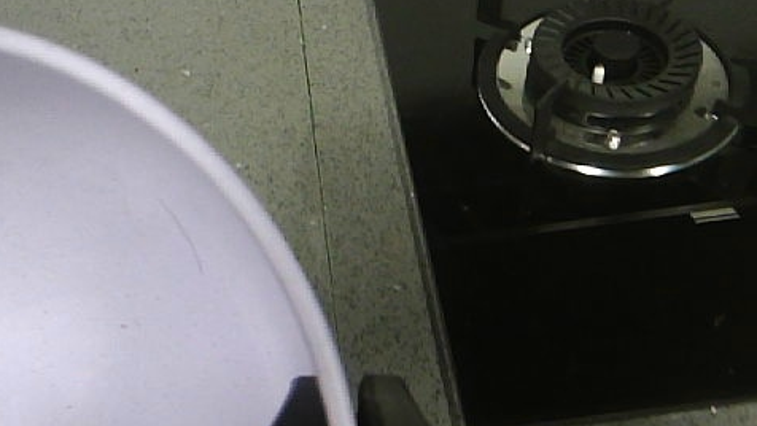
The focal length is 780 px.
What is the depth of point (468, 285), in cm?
44.8
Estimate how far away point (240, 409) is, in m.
0.140
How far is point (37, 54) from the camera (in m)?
0.118
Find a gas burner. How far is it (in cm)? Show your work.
Pixel: (609, 88)
Edges: (490, 115), (723, 66)
Span in the image = √((723 - 490)² + (115 - 66)²) = 238 px
True span ≈ 16.2 cm
Depth = focal length × true span / span in the image = 780 × 16.2 / 238 = 53.1 cm
